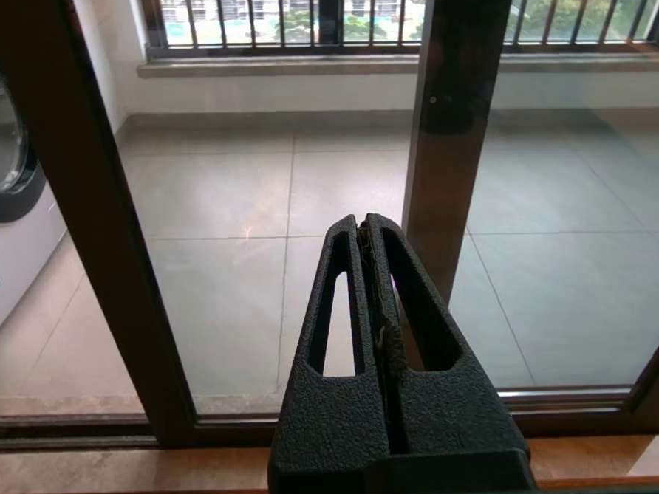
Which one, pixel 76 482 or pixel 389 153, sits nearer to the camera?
pixel 389 153

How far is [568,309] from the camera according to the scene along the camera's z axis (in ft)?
2.37

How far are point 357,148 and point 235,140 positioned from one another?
14.2 centimetres

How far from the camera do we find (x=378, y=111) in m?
0.53

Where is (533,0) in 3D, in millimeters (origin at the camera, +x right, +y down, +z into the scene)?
(191, -231, 445)

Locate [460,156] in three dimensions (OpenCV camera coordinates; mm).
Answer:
(152, -106, 558)

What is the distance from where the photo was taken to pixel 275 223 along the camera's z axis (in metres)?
0.64

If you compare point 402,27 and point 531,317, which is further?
point 531,317

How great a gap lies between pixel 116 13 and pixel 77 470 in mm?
859

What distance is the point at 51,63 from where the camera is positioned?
46.4 cm

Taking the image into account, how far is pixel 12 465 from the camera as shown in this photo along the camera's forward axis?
0.93m

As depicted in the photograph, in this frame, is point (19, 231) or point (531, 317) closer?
point (531, 317)

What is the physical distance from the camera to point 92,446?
953 mm

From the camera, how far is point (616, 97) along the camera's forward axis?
502 mm

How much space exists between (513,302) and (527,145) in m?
0.27

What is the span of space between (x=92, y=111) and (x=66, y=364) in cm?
87.9

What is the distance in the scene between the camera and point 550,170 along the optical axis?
564mm

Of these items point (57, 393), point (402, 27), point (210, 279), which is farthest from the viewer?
point (57, 393)

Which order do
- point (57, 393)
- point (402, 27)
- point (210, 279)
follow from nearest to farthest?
point (402, 27), point (210, 279), point (57, 393)

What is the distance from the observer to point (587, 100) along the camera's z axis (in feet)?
1.66

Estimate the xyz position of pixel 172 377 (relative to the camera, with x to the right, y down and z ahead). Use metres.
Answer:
(-0.270, 0.223, 0.810)

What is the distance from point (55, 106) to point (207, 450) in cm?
71.8

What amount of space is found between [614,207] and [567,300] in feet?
0.56
